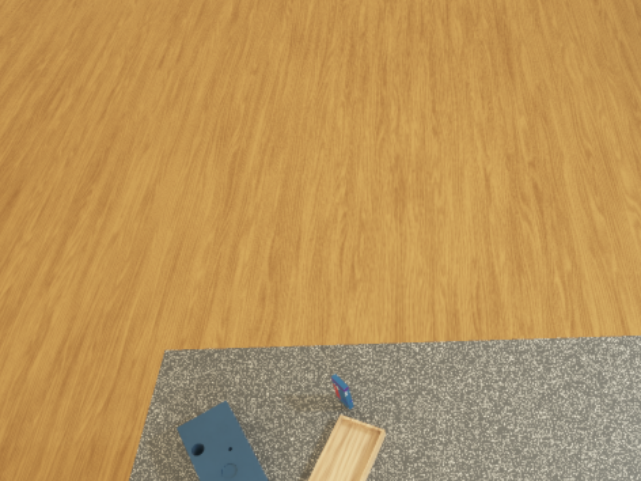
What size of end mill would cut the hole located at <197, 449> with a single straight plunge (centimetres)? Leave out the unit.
2.2

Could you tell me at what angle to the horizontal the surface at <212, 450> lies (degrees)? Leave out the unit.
0

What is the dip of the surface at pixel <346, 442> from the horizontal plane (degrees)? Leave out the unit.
0

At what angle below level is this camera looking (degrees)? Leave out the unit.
46

